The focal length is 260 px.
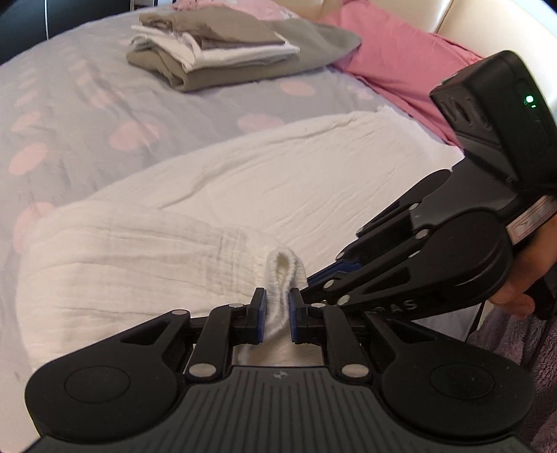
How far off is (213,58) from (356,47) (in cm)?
43.4

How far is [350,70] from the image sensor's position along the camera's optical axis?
58.5 cm

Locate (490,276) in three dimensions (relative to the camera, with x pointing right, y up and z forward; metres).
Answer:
(0.077, -0.017, 0.071)

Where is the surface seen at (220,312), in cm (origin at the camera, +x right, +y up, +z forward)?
(-2.3, -3.1, 9.4)

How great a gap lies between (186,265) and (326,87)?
0.498 meters

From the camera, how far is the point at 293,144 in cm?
31.9

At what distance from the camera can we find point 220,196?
0.835ft

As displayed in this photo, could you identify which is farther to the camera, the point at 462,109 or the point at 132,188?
the point at 132,188

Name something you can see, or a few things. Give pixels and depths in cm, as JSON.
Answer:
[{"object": "pink pillow", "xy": [393, 59], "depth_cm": 52.9}, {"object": "white crinkled garment", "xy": [279, 174], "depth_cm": 28.6}]

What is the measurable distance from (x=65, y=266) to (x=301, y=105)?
422 mm

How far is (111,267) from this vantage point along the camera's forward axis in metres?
0.133

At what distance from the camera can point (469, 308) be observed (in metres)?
0.266

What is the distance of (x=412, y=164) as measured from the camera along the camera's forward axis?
1.268 feet

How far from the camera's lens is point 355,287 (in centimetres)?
12.4

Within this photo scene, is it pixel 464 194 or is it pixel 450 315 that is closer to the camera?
pixel 464 194

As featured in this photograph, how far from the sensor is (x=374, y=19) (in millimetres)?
559

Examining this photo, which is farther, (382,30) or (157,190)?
(382,30)

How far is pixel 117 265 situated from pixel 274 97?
0.389 metres
